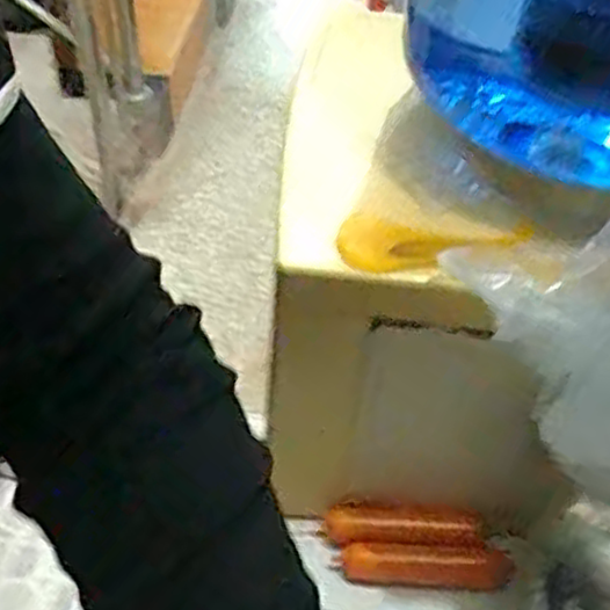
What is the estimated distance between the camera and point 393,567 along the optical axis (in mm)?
561

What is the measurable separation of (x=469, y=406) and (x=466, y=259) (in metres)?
0.111

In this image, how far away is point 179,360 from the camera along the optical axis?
1.094 ft

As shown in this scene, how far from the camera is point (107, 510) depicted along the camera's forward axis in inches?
12.87

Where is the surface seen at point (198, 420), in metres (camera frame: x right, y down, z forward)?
(-0.041, 0.045, 0.328)

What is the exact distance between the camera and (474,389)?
0.478 metres

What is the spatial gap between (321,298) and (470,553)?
194 millimetres

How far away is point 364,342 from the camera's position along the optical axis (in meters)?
0.518

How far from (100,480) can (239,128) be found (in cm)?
237.4

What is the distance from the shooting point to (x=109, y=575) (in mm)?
327

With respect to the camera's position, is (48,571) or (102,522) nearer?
(102,522)

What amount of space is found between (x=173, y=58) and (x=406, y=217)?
92.08 inches

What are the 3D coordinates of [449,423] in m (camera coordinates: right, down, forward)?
(0.087, 0.072, 0.504)

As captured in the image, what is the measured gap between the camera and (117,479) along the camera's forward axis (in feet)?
1.072

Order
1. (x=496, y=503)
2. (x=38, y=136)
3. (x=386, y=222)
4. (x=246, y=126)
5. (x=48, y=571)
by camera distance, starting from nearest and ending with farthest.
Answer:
(x=38, y=136) < (x=386, y=222) < (x=496, y=503) < (x=48, y=571) < (x=246, y=126)

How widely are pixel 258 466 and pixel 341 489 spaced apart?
0.257 meters

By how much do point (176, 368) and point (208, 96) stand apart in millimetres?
2428

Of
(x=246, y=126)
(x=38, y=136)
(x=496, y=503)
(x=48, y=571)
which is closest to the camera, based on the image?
(x=38, y=136)

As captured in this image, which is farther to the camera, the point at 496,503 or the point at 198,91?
the point at 198,91

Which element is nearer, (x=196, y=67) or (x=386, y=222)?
(x=386, y=222)

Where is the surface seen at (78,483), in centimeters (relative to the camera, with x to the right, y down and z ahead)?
(-8.8, 6.9, 32.8)

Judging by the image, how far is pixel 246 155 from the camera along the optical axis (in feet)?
8.523

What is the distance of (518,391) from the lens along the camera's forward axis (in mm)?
455
